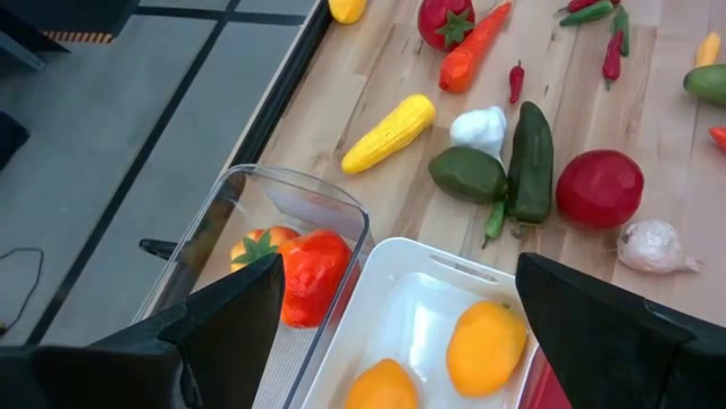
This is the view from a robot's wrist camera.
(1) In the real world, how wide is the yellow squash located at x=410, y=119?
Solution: 0.034 metres
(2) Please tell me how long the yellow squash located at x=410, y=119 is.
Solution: 0.116 metres
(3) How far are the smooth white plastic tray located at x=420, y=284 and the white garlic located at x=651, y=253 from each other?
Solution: 0.188 metres
